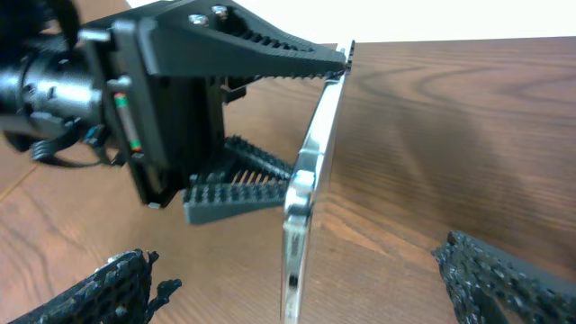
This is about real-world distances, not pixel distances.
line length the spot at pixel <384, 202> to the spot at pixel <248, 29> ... 24.4 centimeters.
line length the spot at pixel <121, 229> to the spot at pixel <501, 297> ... 50.5 centimeters.
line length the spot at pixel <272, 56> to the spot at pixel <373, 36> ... 45.7 centimeters.
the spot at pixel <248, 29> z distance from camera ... 13.7 centimeters.
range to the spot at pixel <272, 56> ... 11.0 centimeters.
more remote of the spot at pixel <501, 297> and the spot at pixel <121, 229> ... The spot at pixel <121, 229>.
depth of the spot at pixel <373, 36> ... 50.2 centimeters.
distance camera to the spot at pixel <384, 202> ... 31.7 centimeters.
